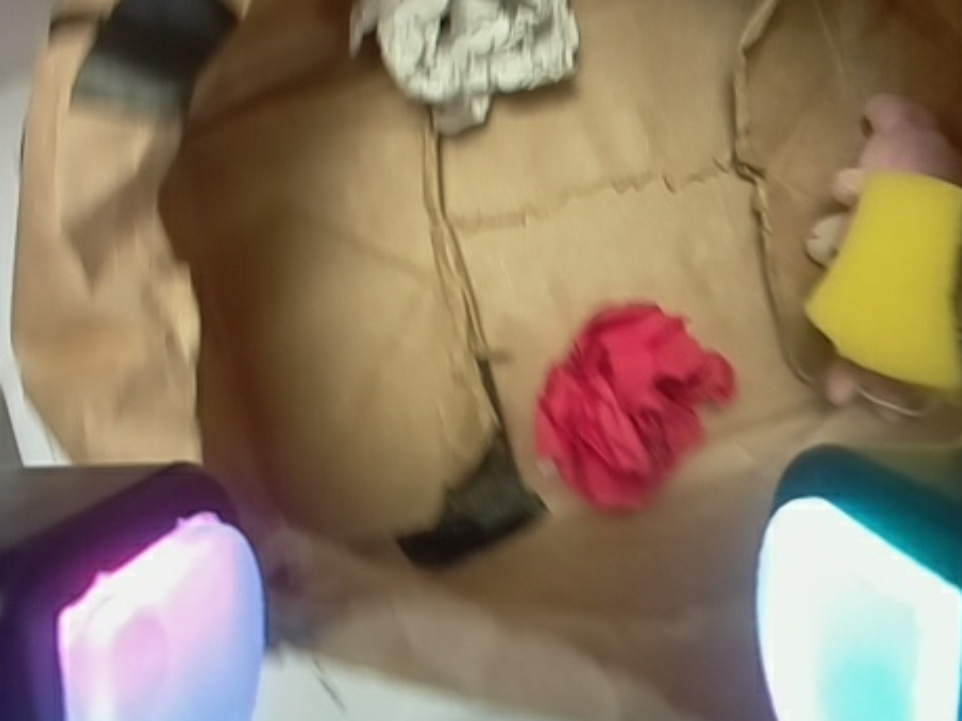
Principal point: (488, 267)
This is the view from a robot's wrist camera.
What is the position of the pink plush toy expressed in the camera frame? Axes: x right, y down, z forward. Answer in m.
(0.142, -0.043, 0.229)

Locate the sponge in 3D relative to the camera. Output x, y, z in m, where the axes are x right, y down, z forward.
(0.106, 0.009, 0.182)

